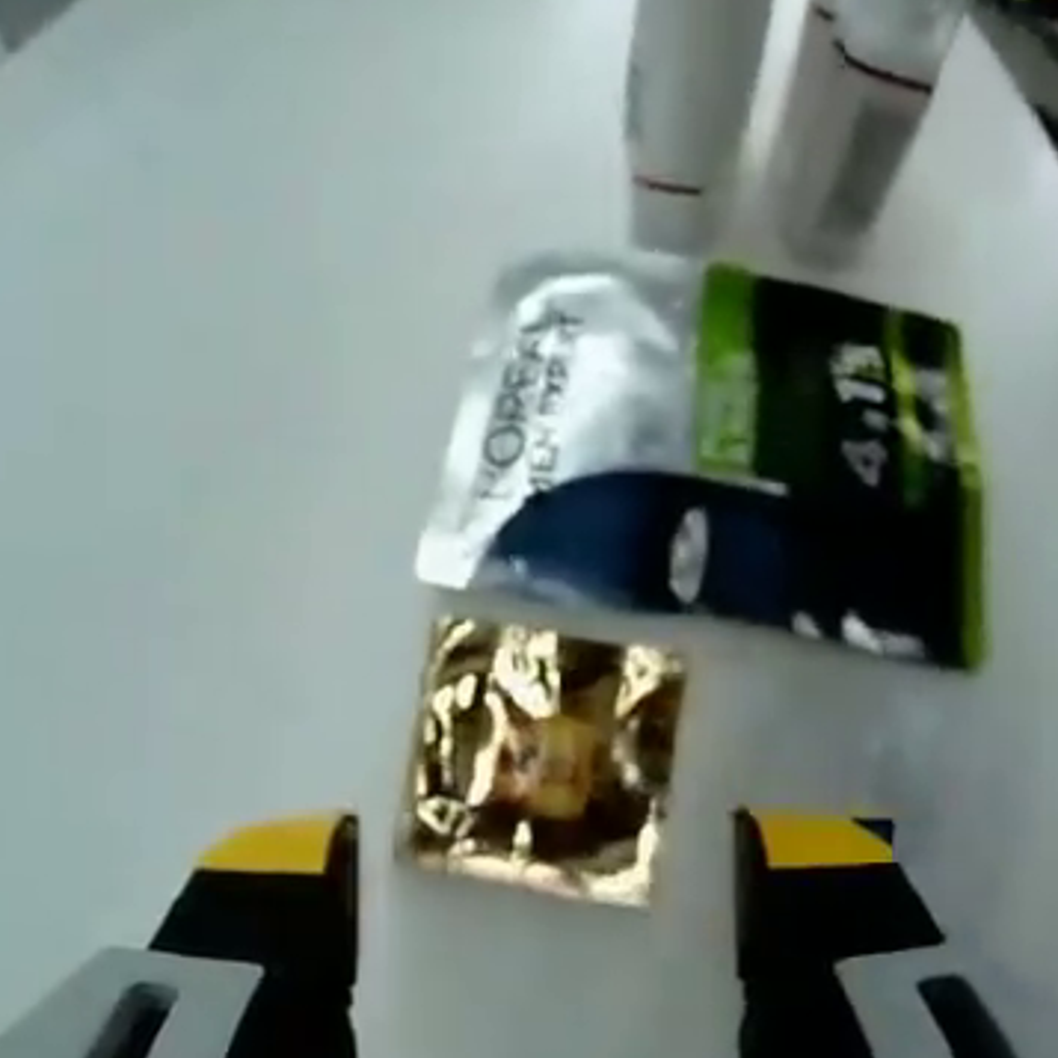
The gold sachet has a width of 6.2 centimeters.
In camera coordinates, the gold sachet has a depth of 14.8 centimeters.
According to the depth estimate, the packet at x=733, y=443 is 16.4 centimeters from the camera.
